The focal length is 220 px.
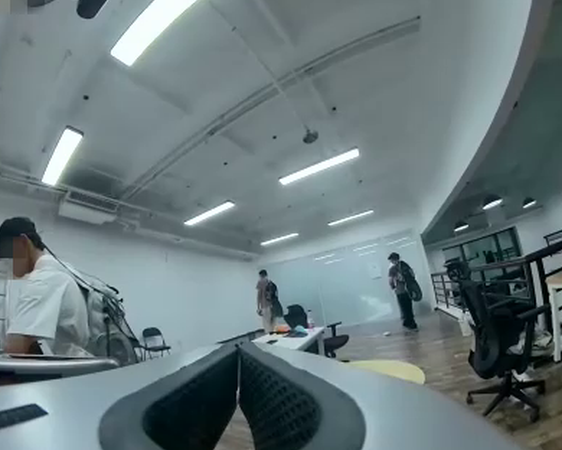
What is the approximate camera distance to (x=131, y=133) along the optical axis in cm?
240.0

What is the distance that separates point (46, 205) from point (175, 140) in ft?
9.375

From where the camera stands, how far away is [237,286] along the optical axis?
6677 millimetres

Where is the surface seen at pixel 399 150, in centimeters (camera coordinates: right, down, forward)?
(264.8, -162.6, 456.9)

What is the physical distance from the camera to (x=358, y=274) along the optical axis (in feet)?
20.440

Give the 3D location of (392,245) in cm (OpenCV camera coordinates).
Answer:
(318.3, 56.2, 602.5)

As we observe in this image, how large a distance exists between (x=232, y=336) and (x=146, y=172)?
5.060 meters

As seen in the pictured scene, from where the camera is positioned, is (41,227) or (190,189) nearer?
(41,227)

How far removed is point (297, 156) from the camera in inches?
166.29

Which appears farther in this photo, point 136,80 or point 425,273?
point 425,273

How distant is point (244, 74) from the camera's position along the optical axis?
2153 mm

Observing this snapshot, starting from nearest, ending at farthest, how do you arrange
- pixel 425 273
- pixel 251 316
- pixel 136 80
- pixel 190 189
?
1. pixel 136 80
2. pixel 190 189
3. pixel 425 273
4. pixel 251 316

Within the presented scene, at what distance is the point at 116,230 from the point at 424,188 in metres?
6.629

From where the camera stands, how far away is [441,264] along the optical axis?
615.7cm

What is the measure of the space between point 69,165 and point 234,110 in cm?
275.4

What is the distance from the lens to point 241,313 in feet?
21.053

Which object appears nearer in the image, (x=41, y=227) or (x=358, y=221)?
(x=41, y=227)

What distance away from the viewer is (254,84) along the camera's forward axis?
2.299 meters

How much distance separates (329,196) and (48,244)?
22.528ft

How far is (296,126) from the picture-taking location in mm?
3414

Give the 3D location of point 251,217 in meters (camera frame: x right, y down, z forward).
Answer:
(-0.921, -0.255, 6.799)

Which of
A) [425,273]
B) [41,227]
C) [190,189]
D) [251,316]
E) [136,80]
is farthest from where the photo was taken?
[251,316]

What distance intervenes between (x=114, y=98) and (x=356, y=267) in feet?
21.631
